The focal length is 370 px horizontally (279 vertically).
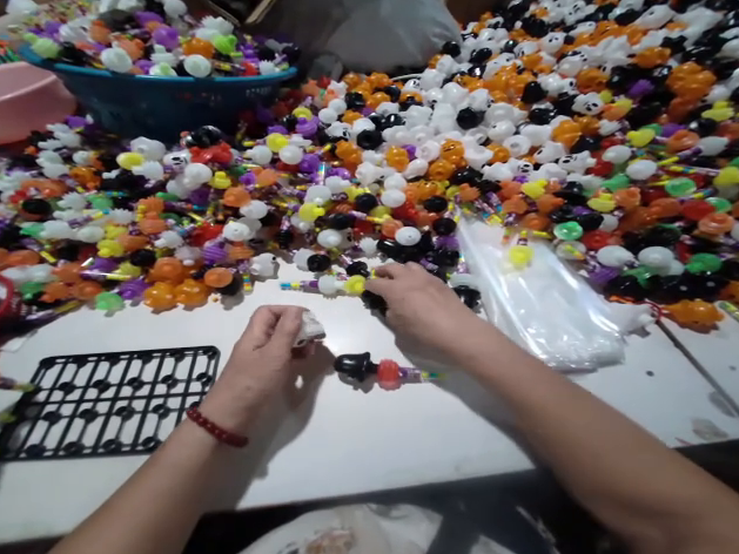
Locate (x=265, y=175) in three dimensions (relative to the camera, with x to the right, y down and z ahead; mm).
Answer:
(-132, -172, 455)

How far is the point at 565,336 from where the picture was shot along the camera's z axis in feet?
1.35

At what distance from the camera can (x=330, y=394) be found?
401mm

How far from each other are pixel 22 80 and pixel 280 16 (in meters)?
0.53

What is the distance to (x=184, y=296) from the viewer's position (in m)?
0.46

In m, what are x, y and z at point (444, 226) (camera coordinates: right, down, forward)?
(0.099, -0.089, 0.490)

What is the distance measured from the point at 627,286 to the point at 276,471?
46.0 cm

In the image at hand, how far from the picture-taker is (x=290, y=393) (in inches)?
15.78

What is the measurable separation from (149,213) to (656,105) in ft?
2.36

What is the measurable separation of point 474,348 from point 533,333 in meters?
0.12

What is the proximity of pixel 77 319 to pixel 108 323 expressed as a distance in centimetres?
4.1

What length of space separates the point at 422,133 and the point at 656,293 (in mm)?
410

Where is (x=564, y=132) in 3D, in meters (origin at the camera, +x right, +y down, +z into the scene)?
(0.283, -0.281, 0.532)

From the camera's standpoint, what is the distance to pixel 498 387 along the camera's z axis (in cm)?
32.5

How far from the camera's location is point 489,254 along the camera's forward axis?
0.49 m

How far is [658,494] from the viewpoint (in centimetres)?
25.2

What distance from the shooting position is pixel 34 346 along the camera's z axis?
1.481 feet

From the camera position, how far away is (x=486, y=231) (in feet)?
1.71
